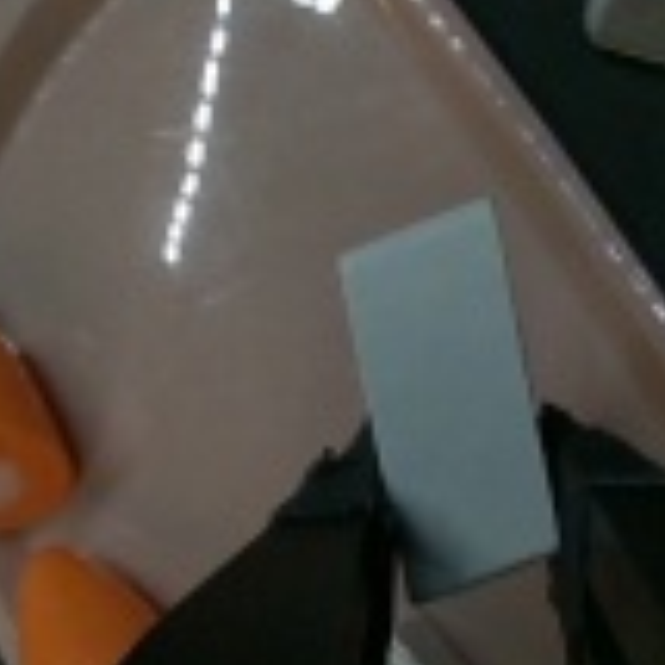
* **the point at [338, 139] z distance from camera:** 22.7 centimetres.
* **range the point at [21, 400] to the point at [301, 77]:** 8.5 centimetres.
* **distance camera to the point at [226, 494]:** 23.1 centimetres.
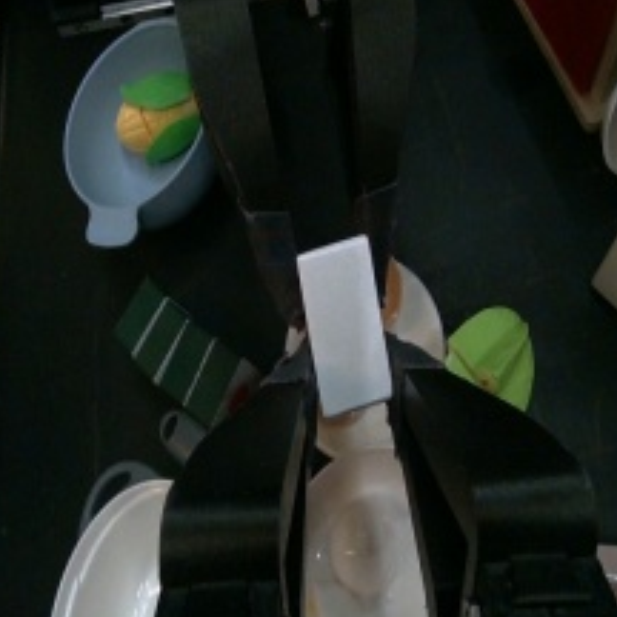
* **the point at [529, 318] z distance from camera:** 26.6 centimetres.
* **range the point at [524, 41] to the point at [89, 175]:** 32.5 centimetres.
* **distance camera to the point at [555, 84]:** 30.1 centimetres.
